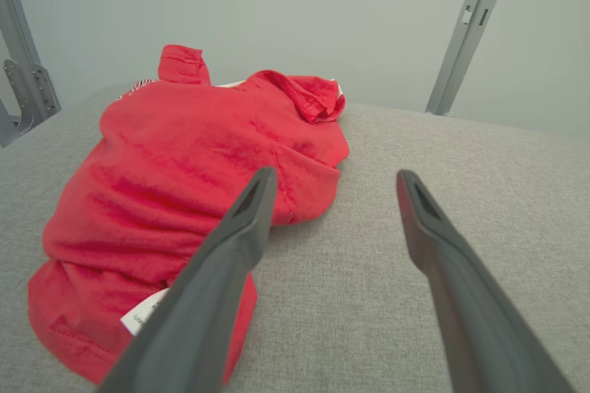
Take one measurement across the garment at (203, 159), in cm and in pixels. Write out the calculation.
Physical size ~ 31.4 cm
Opposite edges: (28, 293), (314, 76)
Size in pixels = sqrt((314 - 28)**2 + (293 - 76)**2) = 359 px
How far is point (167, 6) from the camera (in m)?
0.62
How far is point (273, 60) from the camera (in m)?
0.69
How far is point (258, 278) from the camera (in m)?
0.20
